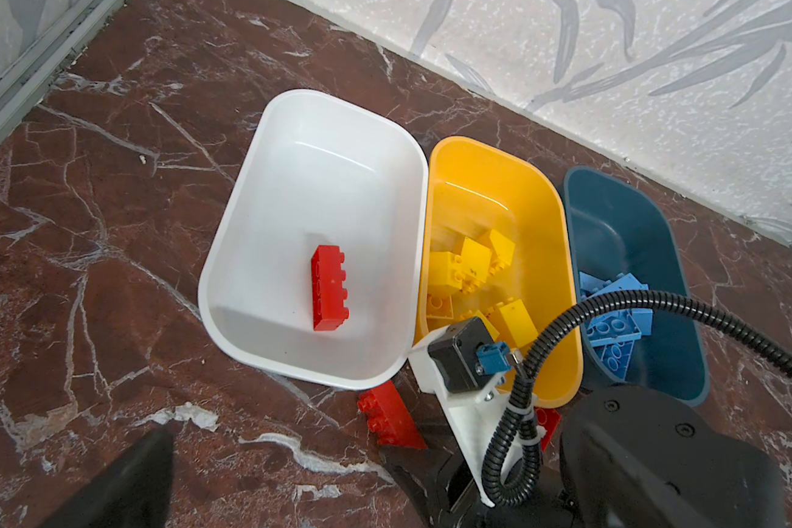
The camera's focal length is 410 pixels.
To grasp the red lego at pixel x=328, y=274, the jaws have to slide left.
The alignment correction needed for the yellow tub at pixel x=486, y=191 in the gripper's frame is 5.6 inches right and 4.2 inches down.
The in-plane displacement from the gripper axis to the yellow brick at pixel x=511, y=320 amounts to 5.4 inches right and 6.8 inches down.
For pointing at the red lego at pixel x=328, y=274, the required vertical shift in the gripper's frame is down.
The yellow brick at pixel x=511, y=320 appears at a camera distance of 15.7 inches.
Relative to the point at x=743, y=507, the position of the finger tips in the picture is higher.
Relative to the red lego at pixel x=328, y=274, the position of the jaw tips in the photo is lower.
